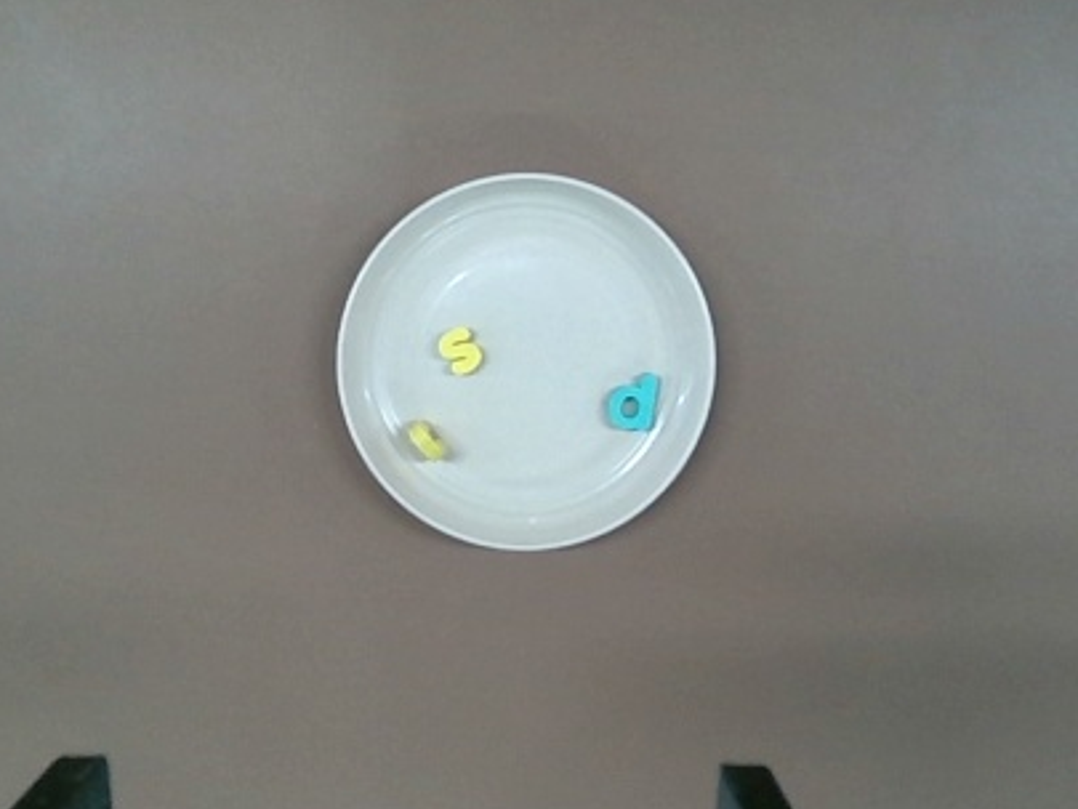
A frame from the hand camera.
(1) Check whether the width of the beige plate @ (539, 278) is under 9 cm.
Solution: Nope
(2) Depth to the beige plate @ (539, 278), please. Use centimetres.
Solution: It's 55.4 cm away.
